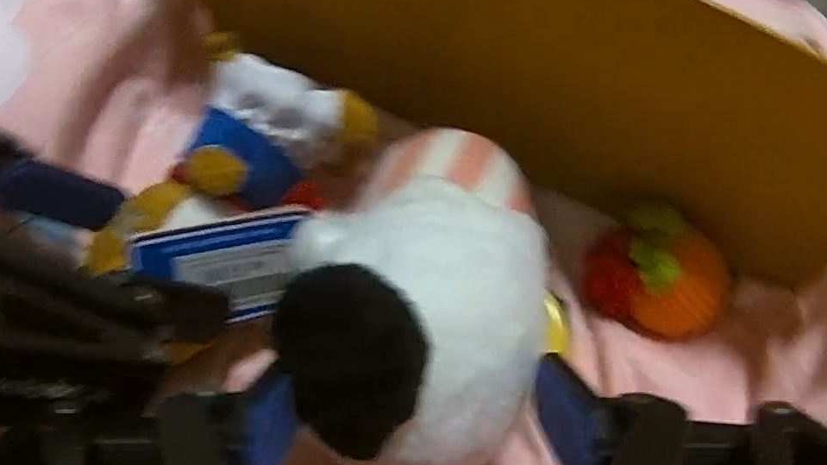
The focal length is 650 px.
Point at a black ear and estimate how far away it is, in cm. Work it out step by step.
Location: (351, 358)
Opposite edges: (283, 292), (412, 416)
Apparent span = sqrt((412 - 283)^2 + (416 - 292)^2) = 179 px
Real span ≈ 3.6 cm
Depth = focal length * real span / apparent span = 650 * 3.6 / 179 = 13.1 cm
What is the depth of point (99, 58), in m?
0.226
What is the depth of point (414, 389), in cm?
12.6
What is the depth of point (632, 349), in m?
0.227
